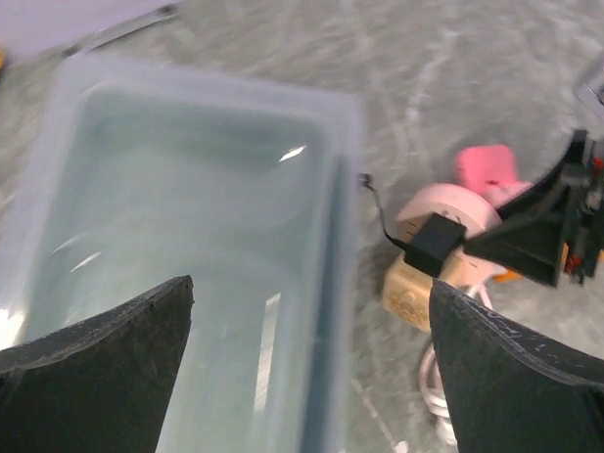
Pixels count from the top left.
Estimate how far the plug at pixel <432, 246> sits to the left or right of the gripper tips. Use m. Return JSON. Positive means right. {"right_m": 0.092}
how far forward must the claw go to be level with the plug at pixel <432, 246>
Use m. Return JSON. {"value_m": 0.137}
